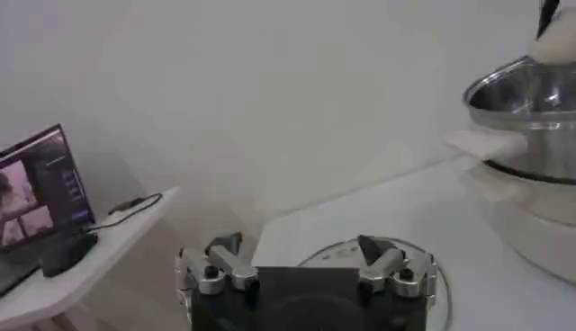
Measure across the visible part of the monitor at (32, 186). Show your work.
True size ~ 24.1 cm
Opposite edges: (19, 144), (47, 235)
Size in the image = sqrt((47 - 19)**2 + (235 - 144)**2) = 95 px
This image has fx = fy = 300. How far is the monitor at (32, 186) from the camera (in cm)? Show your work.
Distance from the camera = focal length * true size / size in the image = 300 * 24.1 / 95 = 76.1 cm
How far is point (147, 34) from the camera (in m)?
0.69
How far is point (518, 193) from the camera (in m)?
0.32
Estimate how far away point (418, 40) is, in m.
0.62
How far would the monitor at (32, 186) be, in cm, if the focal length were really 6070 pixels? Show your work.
Distance from the camera = focal length * true size / size in the image = 6070 * 24.1 / 95 = 1539.9 cm
